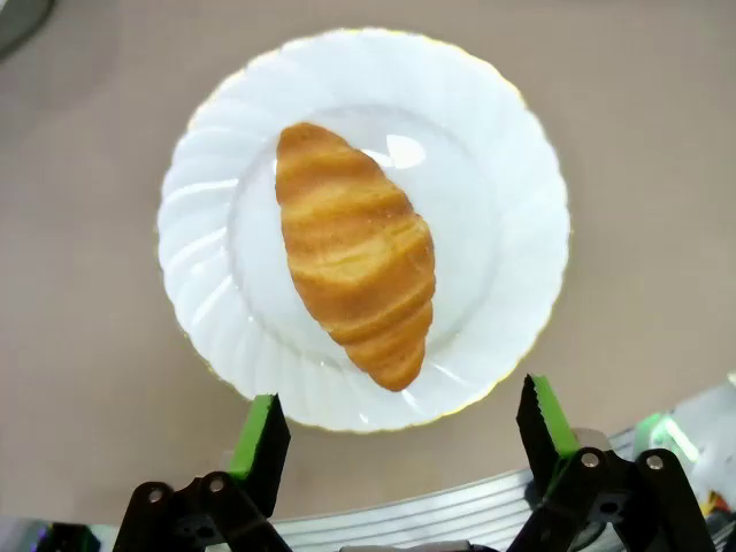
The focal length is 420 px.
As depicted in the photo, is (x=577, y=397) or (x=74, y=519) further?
(x=74, y=519)

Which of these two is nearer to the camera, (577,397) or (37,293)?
(37,293)

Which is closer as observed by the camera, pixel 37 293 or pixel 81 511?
pixel 37 293

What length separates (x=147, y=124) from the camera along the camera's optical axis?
19.5cm

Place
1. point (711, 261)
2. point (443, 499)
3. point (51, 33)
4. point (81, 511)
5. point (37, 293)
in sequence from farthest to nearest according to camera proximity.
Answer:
point (443, 499) > point (81, 511) > point (711, 261) > point (37, 293) > point (51, 33)

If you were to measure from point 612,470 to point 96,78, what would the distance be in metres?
0.292

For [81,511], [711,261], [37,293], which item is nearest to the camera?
[37,293]

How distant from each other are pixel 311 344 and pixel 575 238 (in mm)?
169

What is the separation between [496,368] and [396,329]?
3.12 inches

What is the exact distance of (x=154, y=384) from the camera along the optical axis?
0.802ft

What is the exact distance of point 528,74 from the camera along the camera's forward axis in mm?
199

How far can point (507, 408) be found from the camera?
0.267 m

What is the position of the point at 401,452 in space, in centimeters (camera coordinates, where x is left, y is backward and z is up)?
(-2.4, -27.3, -11.8)

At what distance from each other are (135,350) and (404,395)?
17.2 cm

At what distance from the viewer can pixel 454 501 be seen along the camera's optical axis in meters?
0.494

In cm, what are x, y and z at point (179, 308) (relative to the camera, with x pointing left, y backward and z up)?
(10.4, -21.5, -1.5)

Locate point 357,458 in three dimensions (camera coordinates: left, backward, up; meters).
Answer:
(0.007, -0.273, -0.122)

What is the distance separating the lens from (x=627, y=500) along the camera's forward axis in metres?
0.084

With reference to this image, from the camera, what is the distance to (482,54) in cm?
19.5

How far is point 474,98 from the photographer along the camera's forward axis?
191 millimetres

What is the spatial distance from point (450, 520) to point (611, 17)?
0.591 meters

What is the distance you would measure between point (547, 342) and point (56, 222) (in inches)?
12.67

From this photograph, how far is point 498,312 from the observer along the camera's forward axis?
9.11 inches
